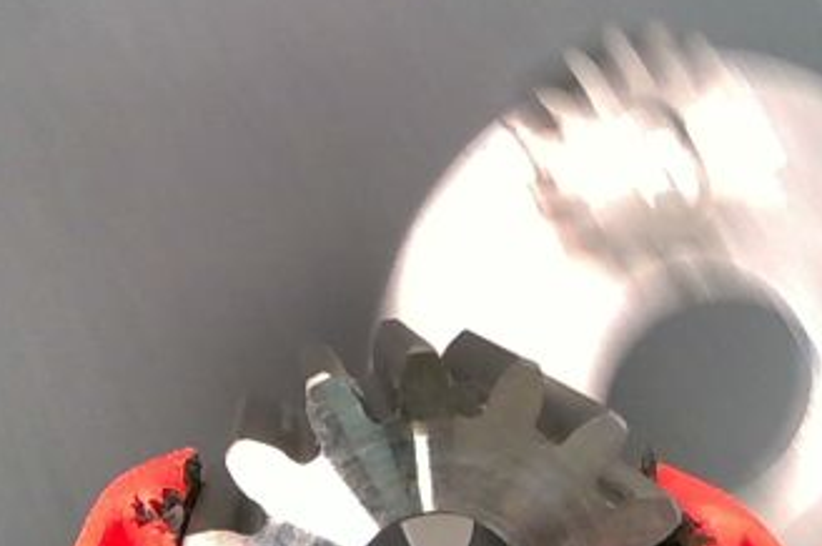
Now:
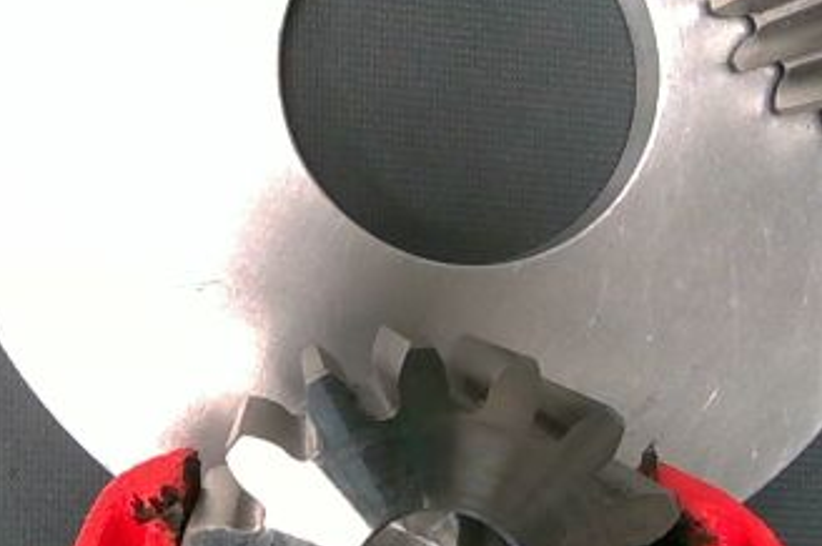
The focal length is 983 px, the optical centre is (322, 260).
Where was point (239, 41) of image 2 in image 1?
[545, 350]
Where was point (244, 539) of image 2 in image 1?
moved
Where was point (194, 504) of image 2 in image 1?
on the gripper
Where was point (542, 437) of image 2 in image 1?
on the gripper
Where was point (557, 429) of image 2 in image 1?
on the gripper
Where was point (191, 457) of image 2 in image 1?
on the gripper
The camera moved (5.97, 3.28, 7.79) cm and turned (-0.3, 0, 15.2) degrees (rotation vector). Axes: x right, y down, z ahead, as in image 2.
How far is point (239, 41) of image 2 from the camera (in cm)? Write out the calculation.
Same point in image 1: (545, 350)
Lens distortion: small
Corrected for the turn = (545, 350) rotated by (0.3, 0, -15.2) degrees = (560, 283)
Shift in x = 560 - 239 = 321 px
Pixels from centre = 560 - 322 = 238 px
Depth = (focal length · move right - pixels from centre · move ahead) / shift = (983 · 5.97 - 238 · 7.79) / 321 = (5868.51 - 1854.02) / 321 = 4014.49 / 321 = 12.5 cm
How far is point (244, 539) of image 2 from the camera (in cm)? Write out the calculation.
Same point in image 1: it moved, so can't triangulate
Depth ≈ 7.8 cm
